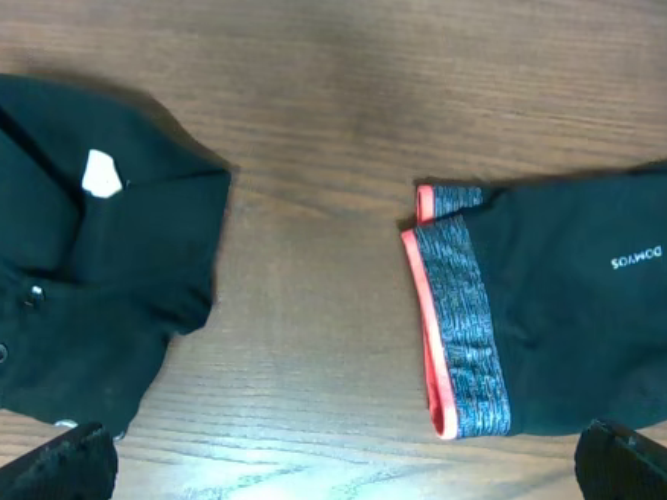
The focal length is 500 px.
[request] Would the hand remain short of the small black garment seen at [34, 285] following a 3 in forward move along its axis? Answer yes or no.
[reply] yes
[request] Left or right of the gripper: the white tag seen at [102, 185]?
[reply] left
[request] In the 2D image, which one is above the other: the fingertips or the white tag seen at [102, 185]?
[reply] the white tag seen at [102, 185]
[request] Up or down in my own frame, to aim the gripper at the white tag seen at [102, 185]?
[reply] down
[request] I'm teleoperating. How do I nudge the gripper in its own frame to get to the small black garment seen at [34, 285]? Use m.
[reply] left by 0.190 m, down by 0.067 m, forward by 0.193 m
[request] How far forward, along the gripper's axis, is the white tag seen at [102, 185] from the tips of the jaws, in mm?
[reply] 257 mm
